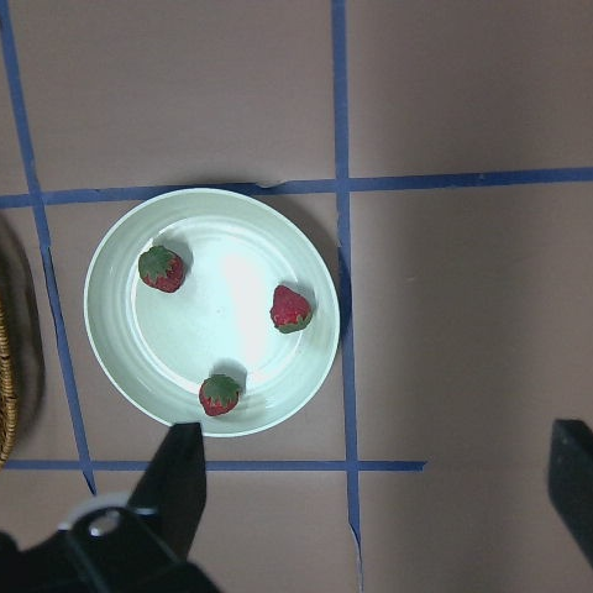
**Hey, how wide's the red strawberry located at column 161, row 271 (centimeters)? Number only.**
3.4

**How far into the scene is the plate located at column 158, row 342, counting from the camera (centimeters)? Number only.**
46.7

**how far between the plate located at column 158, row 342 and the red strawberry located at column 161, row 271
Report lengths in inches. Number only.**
2.8

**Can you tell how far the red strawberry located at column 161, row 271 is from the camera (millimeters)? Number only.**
425

